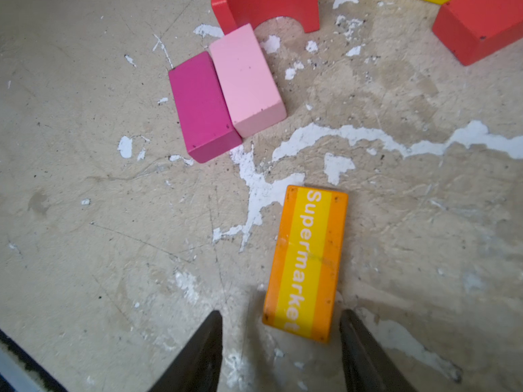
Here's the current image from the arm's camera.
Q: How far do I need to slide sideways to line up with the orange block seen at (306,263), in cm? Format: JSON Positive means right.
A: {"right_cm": 1.2}
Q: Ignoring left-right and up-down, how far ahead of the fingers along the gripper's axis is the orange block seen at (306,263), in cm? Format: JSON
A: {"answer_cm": 1.2}
